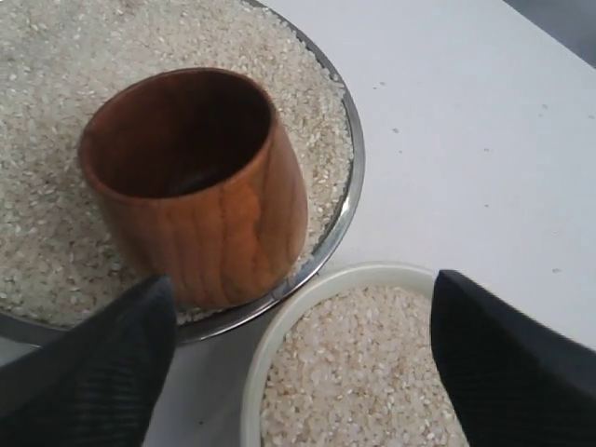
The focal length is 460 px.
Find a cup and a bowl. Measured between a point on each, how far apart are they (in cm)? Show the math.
Cup: at (206, 196), depth ≈ 13.3 cm
Bowl: at (307, 298), depth ≈ 18.9 cm
Difference in the image plane ≈ 5.1 cm
Depth difference = 18.9 - 13.3 = 5.6 cm
Total distance = √(difference in the image plane² + depth difference²) = √(5.1² + 5.6²) = 7.6 cm
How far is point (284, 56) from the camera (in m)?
0.277
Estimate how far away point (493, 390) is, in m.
0.090
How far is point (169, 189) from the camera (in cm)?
20.0
